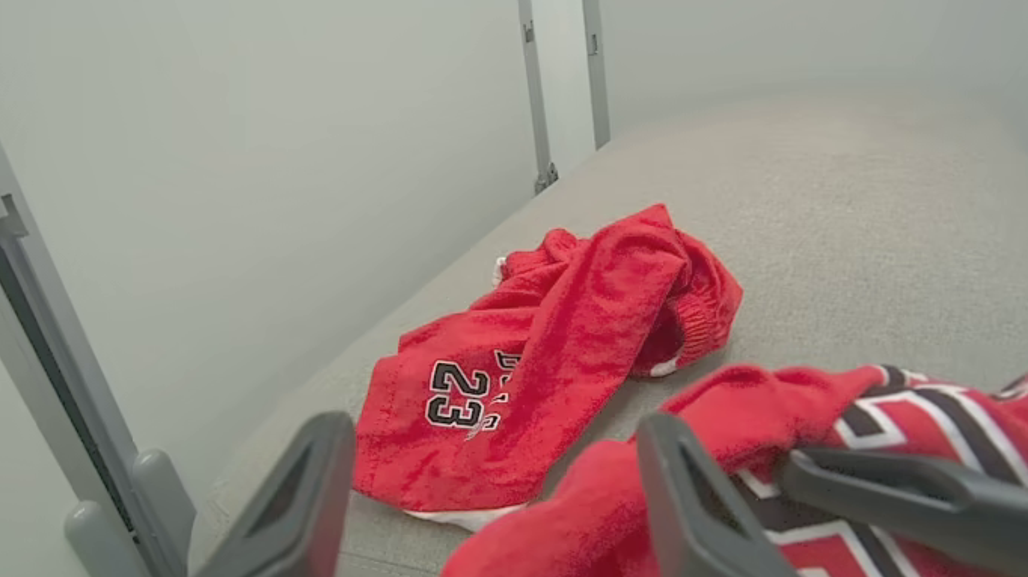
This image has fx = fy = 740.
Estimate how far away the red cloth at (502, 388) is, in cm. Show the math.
Physical size ≈ 22.9 cm
Edge pixels: (370, 495), (690, 238)
Apparent size = √((690 - 370)² + (495 - 238)²) = 410 px
Distance from the camera = focal length × physical size / apparent size = 740 × 22.9 / 410 = 41.3 cm
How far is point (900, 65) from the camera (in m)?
1.160
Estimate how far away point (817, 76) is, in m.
1.216
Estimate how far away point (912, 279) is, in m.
0.493
